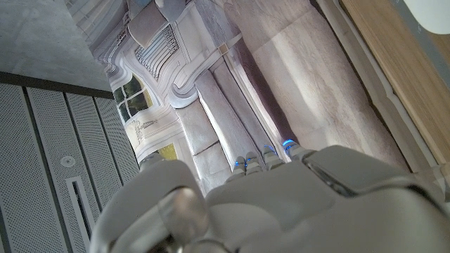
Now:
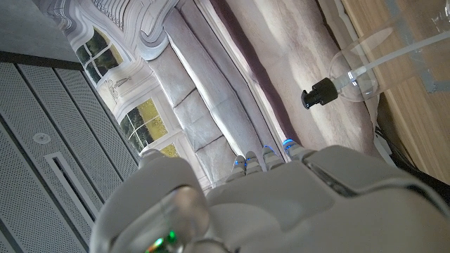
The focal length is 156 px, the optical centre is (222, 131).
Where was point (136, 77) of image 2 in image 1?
[162, 121]
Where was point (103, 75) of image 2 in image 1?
[132, 115]
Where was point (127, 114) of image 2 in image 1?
[148, 156]
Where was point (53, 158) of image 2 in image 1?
[73, 182]
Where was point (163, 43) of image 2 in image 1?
[192, 96]
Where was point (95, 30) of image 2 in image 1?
[134, 76]
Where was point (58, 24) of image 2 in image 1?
[104, 68]
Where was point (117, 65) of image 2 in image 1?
[146, 107]
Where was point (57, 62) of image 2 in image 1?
[97, 92]
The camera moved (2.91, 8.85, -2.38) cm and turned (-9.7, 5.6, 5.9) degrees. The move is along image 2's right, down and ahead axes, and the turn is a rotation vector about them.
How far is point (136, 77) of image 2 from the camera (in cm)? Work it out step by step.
Same point in image 1: (162, 121)
Lens distortion: small, but non-square pixels can throw off triangulation
Depth by eye: about 66.6 cm
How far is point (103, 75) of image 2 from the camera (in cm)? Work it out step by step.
Same point in image 1: (132, 115)
Lens distortion: small, but non-square pixels can throw off triangulation
Depth by eye: about 69.1 cm
